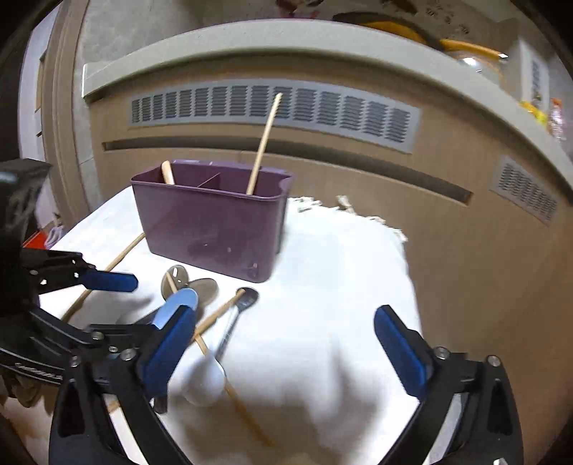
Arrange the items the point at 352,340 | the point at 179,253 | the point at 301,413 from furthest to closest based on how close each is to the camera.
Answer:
the point at 179,253
the point at 352,340
the point at 301,413

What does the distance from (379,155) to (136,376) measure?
0.380 metres

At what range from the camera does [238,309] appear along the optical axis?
0.212 m

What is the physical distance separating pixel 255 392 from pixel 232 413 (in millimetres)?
27

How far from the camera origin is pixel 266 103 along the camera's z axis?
304 mm

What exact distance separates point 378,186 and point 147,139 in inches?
19.41

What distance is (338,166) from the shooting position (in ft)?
1.133

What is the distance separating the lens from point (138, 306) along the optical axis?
0.633ft

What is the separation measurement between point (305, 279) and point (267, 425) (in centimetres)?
16.7

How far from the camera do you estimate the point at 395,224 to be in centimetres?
37.0

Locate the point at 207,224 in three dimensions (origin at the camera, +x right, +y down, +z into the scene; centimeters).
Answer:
(-7.8, -1.9, 21.1)

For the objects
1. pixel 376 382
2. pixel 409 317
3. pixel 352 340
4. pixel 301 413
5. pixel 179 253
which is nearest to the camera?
pixel 301 413

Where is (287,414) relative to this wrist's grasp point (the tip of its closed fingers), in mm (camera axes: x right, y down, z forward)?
(1, 97, 5)

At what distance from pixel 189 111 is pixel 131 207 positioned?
0.216 metres

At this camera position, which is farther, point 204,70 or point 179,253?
point 204,70

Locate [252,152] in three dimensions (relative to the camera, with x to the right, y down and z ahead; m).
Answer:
(-0.059, -0.160, 0.366)

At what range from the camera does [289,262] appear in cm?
27.8

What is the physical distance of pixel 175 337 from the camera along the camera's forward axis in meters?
0.082

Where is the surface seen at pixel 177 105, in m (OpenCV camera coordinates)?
(-0.208, -0.265, 0.327)

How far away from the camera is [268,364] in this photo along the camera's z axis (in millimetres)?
169

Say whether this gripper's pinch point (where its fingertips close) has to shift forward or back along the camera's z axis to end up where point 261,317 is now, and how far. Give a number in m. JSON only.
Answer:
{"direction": "forward", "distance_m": 0.080}

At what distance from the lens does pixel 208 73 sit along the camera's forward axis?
285 millimetres

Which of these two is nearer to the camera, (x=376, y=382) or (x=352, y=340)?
(x=376, y=382)

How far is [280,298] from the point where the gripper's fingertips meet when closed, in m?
0.104

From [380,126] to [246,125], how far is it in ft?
0.723

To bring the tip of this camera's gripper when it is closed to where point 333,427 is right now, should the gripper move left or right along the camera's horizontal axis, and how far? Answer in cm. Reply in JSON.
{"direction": "right", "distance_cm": 3.7}

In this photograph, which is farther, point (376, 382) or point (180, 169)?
point (180, 169)
